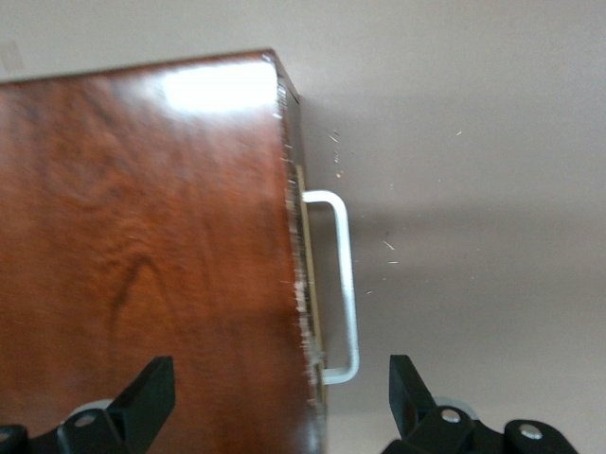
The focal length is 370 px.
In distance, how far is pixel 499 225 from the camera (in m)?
0.432

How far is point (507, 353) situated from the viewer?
470 mm

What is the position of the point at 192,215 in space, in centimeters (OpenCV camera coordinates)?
(-7.1, -1.0, 22.9)

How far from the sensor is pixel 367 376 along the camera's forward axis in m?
0.486

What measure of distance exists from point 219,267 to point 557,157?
397 mm

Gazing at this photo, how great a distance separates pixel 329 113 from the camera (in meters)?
0.410

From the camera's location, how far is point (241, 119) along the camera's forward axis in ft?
0.705

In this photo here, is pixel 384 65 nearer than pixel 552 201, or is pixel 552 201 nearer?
pixel 384 65

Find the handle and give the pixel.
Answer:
[343,284]

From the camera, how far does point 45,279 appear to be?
24.3 cm

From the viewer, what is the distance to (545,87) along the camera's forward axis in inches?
15.55

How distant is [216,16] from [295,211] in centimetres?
28.5

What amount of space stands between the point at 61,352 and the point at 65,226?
0.093m

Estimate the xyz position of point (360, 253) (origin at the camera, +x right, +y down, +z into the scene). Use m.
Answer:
(0.066, 0.028, 0.447)

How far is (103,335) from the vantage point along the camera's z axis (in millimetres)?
251

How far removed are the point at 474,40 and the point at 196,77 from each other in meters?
0.321

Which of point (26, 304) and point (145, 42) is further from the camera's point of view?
point (145, 42)

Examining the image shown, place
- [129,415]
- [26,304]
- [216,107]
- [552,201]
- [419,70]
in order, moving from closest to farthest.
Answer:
[129,415]
[216,107]
[26,304]
[419,70]
[552,201]
